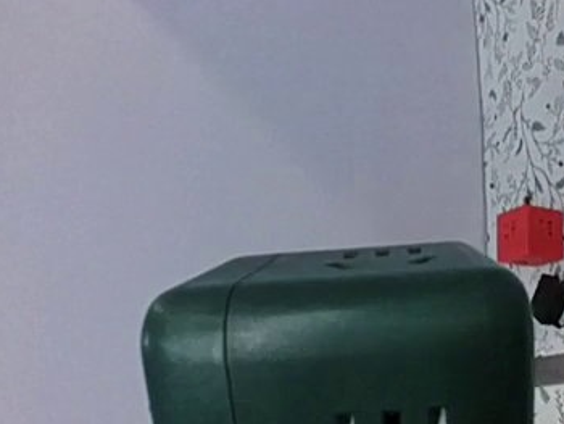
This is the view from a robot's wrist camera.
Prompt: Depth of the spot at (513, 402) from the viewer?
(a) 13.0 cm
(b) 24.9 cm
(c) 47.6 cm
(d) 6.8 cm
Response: (d) 6.8 cm

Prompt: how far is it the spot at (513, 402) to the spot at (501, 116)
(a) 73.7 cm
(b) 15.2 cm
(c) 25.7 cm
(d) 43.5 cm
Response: (a) 73.7 cm

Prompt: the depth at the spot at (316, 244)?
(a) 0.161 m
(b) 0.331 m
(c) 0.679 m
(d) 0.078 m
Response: (c) 0.679 m

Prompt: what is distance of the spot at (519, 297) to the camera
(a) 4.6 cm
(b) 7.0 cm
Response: (b) 7.0 cm

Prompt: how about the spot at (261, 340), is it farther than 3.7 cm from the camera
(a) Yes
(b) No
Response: (a) Yes

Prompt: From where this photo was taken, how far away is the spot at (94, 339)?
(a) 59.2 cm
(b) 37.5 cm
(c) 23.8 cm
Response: (a) 59.2 cm

